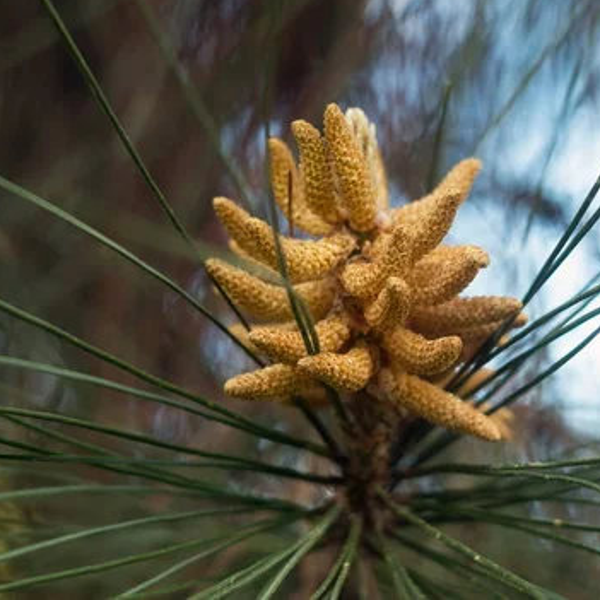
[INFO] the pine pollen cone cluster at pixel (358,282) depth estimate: 20.6 cm.
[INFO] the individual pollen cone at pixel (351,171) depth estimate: 21.0 cm.
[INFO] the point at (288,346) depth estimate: 20.0 cm.
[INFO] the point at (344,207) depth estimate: 21.8 cm.
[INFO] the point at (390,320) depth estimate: 20.5 cm.
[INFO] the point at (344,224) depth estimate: 22.0 cm.
